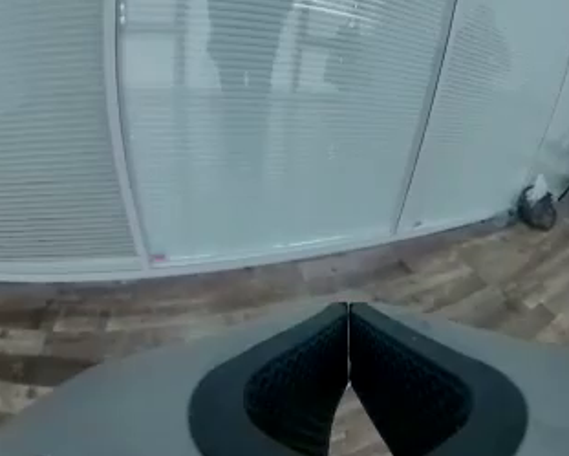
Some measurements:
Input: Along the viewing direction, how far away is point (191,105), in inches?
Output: Approximately 27.9 in
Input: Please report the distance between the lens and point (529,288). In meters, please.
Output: Approximately 0.914 m
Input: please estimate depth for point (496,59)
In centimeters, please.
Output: Approximately 76.8 cm
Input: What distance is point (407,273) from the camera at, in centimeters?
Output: Approximately 104.2 cm
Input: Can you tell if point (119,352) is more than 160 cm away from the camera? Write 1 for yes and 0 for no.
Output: 0
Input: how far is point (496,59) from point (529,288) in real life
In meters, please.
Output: Approximately 1.002 m
